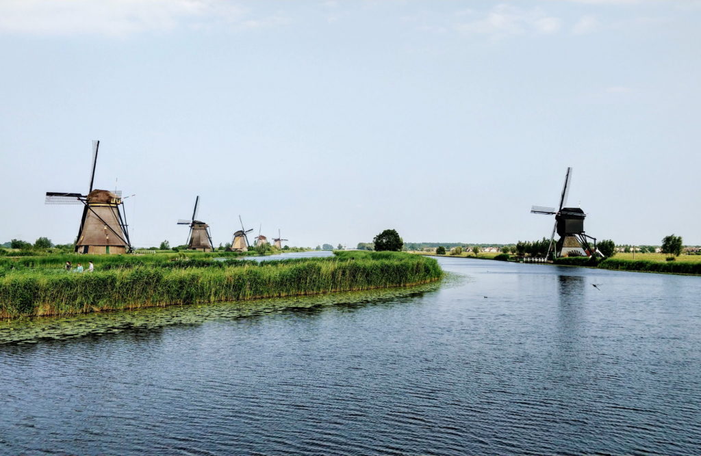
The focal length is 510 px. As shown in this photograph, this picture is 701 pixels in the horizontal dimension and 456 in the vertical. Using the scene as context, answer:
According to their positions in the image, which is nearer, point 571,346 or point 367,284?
point 571,346

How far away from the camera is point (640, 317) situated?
23172 millimetres

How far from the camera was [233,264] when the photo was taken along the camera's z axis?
35.0 meters

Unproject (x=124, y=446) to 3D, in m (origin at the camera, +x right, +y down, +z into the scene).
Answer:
(-3.79, 3.66, 8.59)

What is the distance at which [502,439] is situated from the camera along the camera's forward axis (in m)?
8.87

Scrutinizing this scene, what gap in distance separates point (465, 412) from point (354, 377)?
332cm

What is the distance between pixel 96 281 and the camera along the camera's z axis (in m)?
22.6

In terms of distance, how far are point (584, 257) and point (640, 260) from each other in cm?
1429

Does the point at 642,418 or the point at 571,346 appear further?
the point at 571,346

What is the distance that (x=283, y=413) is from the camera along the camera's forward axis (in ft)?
33.4

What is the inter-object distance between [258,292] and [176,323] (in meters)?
8.40

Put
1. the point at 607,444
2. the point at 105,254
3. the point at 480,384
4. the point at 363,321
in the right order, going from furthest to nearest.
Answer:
the point at 105,254 → the point at 363,321 → the point at 480,384 → the point at 607,444

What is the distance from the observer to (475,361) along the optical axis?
14.4 m

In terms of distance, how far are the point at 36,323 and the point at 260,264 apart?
13.7 meters

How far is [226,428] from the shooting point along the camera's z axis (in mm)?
9344

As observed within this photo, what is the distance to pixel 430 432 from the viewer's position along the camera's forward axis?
916cm

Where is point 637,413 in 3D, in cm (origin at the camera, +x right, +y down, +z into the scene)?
(571, 369, 1018)

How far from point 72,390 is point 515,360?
11.3m

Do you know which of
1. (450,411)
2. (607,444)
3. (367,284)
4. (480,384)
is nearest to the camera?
(607,444)

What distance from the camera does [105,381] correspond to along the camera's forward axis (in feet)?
40.2

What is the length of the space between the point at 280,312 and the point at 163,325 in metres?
5.39

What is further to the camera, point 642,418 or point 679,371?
point 679,371

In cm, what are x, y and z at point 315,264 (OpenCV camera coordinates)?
(-213, 228, 3162)
